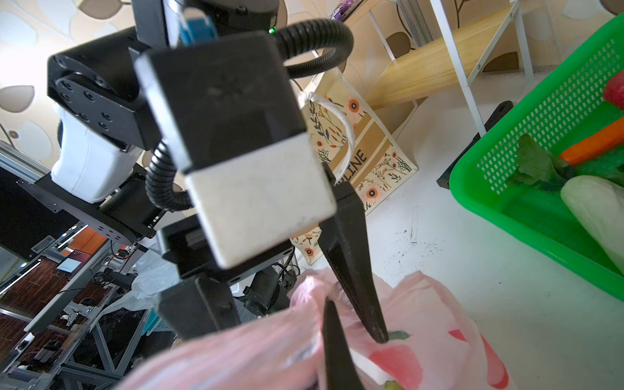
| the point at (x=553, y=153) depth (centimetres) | 33.8 |
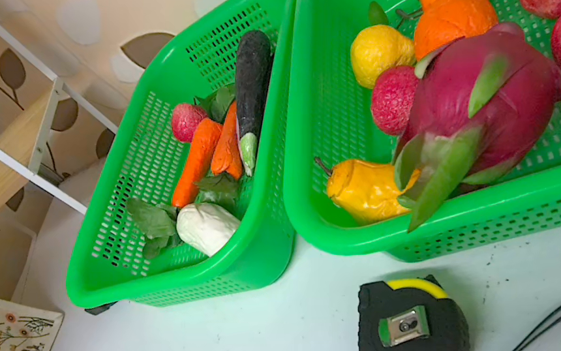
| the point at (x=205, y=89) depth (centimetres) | 65.0 |
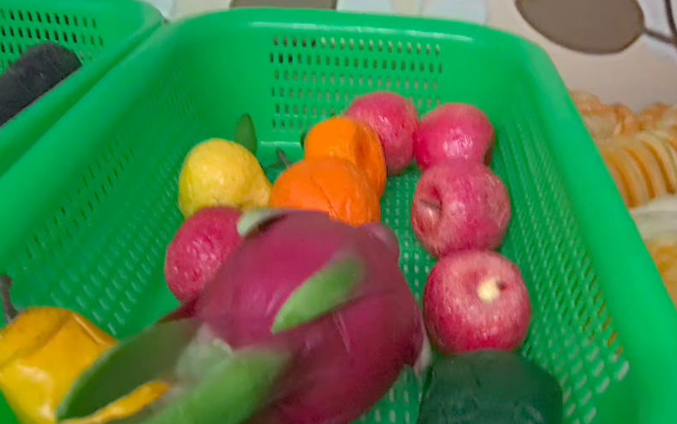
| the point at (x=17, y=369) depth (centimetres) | 20.2 |
